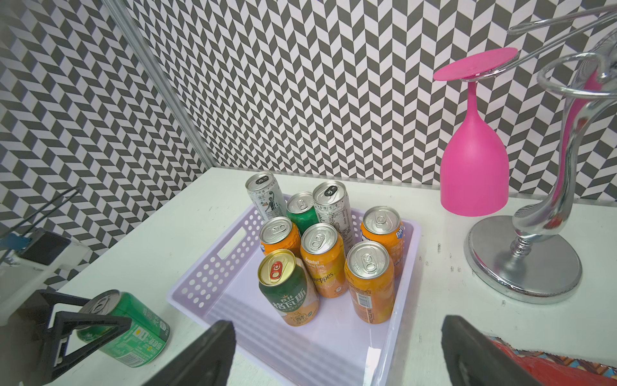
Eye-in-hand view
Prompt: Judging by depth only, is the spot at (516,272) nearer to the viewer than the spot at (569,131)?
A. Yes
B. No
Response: B. No

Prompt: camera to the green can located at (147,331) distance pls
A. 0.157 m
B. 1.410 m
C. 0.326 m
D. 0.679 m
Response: C. 0.326 m

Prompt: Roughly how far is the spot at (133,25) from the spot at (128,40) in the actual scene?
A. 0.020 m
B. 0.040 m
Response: B. 0.040 m

